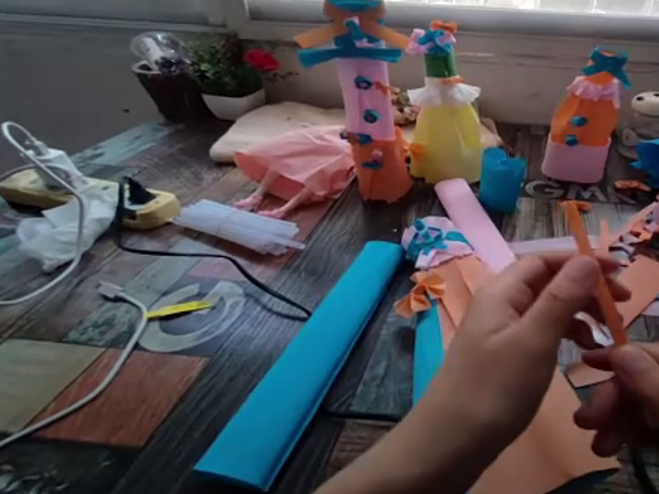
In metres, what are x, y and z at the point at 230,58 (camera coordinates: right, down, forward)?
(-0.163, -0.407, 0.785)

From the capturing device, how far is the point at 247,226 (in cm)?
53.3

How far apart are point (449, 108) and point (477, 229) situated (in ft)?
0.633

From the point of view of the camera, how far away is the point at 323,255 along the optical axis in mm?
521

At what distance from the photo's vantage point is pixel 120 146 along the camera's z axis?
0.793 meters

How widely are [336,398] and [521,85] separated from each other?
0.662 m

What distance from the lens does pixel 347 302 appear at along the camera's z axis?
44.3cm

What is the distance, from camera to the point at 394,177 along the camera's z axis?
56.4 cm

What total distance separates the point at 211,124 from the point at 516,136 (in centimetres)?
50.6

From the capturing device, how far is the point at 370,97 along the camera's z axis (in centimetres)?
46.9

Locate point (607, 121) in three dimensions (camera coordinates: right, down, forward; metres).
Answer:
(0.329, -0.195, 0.482)

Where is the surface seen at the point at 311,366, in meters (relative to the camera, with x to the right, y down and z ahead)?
(-0.006, 0.114, 0.405)

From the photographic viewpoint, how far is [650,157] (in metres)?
0.507

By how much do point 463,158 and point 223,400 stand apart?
391mm

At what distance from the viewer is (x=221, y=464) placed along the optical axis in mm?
356

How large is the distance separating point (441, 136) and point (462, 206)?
0.120 m

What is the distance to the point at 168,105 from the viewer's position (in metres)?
0.852
